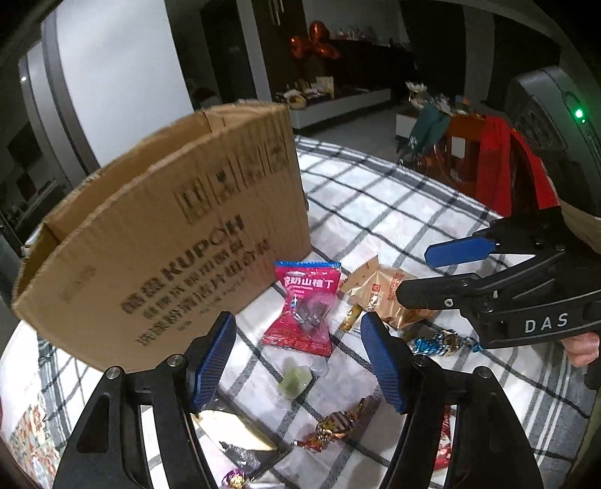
As far as I can tell, the cardboard box near x=162, y=241 is 11.9 cm from the camera.
The distance from the camera to the pale green sweet near x=297, y=380 is 15.7 cm.
The direct distance between the brown-wrapped candy near x=334, y=425 and the surface at x=164, y=160 works out to 19.2 cm.
Along the camera's viewing axis, the dark sachet near x=240, y=440 is 12.7 cm out.
